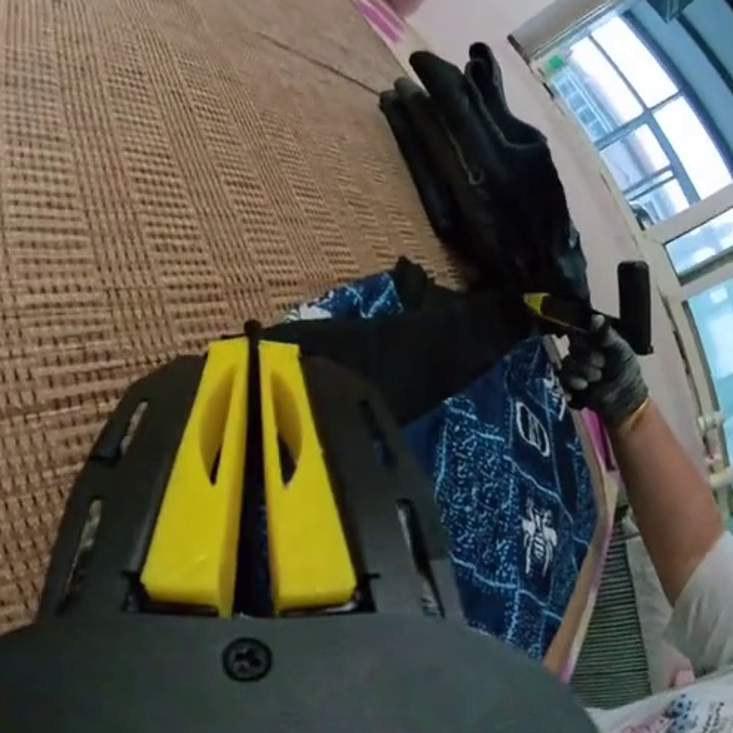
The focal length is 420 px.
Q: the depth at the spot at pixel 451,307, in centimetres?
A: I'd estimate 40 cm.
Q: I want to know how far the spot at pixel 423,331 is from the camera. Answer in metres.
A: 0.34 m from the camera.
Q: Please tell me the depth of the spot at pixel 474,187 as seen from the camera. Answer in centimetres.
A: Maybe 46 cm.
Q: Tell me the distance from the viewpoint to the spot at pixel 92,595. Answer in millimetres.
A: 52 mm, roughly.
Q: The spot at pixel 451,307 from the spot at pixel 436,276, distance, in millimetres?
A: Looks like 82 mm.
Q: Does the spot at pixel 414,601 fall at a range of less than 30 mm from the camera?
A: no
